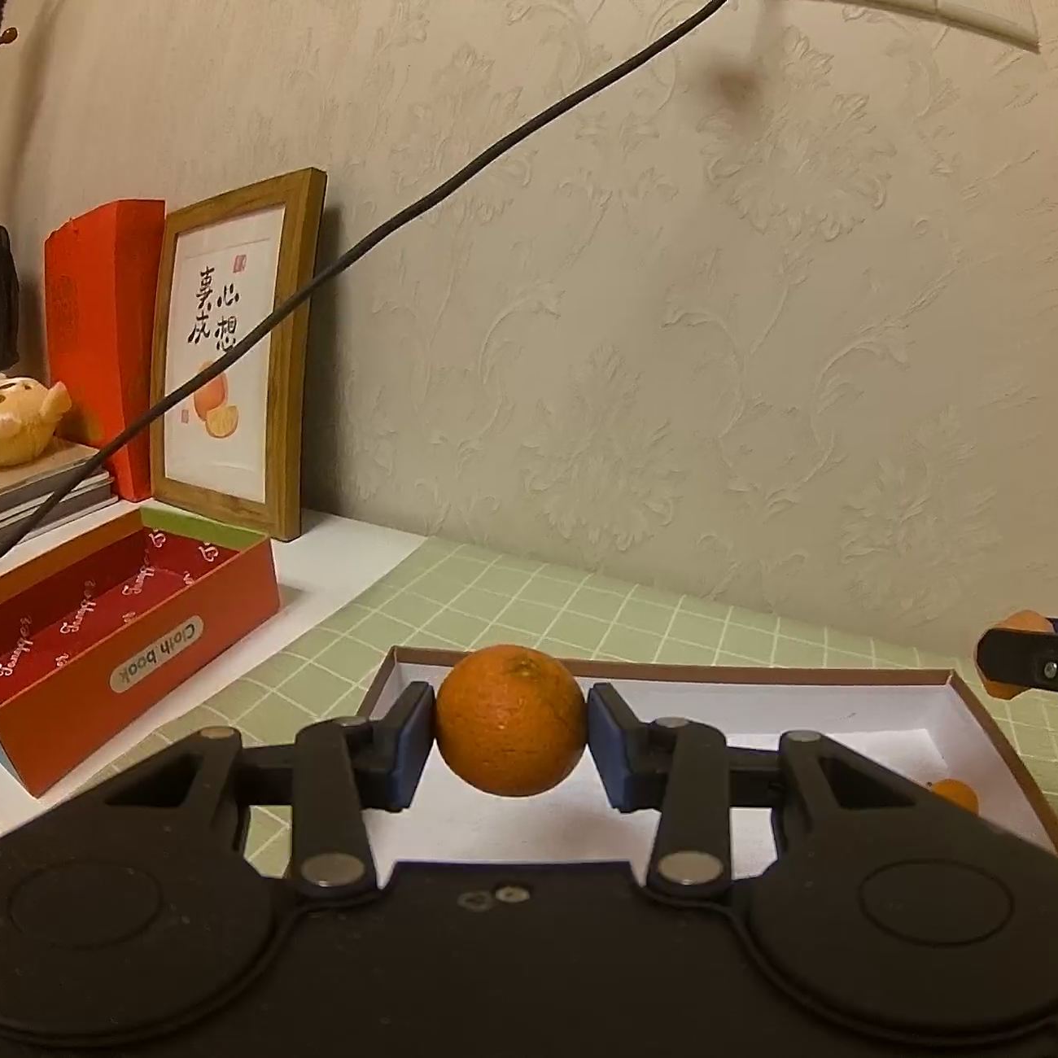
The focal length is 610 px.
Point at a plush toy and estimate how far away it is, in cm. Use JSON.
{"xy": [6, 424], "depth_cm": 52.1}
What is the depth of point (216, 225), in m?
0.509
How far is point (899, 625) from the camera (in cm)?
41.4
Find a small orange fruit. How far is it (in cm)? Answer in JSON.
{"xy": [512, 714], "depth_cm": 13.8}
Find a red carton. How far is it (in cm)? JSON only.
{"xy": [15, 677], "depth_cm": 31.9}
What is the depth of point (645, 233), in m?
0.397
